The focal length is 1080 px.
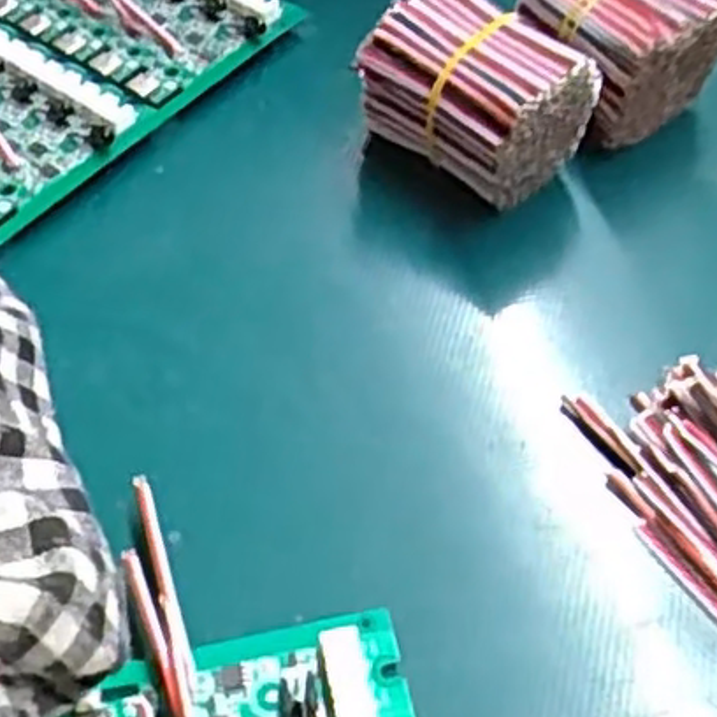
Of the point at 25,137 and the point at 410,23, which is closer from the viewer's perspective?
the point at 410,23

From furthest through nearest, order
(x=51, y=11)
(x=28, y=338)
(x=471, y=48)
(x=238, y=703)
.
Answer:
(x=51, y=11)
(x=471, y=48)
(x=28, y=338)
(x=238, y=703)

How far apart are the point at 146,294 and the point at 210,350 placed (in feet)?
0.087

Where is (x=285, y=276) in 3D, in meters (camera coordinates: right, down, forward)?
(-0.019, -0.022, 0.284)

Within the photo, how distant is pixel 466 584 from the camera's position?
0.228 metres

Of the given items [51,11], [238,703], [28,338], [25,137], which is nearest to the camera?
[238,703]

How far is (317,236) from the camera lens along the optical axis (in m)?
0.293

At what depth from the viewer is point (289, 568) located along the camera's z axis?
0.759 ft

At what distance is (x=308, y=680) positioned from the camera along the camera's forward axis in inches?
8.37

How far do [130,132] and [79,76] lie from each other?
0.080ft

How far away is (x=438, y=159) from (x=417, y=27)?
3.6 cm

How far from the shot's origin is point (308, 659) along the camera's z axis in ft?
0.705

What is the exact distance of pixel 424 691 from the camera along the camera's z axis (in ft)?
0.705

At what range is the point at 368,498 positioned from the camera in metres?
0.242

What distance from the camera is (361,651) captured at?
215mm

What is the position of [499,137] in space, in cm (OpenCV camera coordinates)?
(3.5, -5.4, 26.1)

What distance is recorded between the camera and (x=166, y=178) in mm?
305

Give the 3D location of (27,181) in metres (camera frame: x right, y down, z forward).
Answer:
(-0.091, -0.048, 0.292)

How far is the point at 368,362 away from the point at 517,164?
0.063 m

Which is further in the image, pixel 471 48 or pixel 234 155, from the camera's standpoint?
pixel 234 155

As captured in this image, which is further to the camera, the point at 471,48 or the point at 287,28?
the point at 287,28

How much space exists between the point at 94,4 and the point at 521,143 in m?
0.152

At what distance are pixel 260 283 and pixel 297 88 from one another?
74 mm
